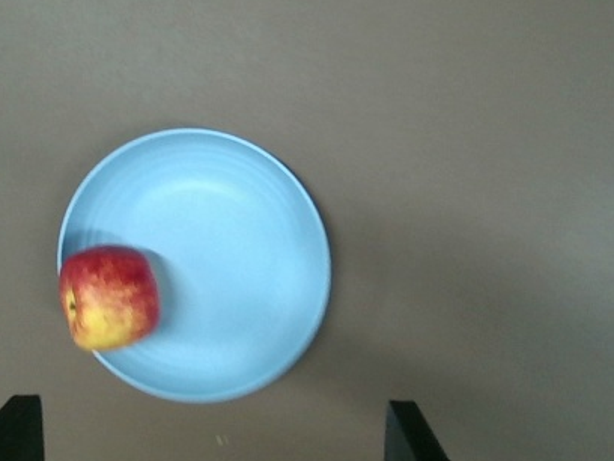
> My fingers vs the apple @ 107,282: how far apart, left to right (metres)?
Probably 0.085 metres to the left.
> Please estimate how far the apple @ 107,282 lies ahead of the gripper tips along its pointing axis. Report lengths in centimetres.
22.1 centimetres or so.
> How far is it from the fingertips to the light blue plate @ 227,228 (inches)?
roughly 10.6 inches
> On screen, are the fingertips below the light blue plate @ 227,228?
Yes.
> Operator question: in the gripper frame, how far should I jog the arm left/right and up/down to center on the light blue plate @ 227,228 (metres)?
It's 0.007 metres to the left and 0.027 metres up.
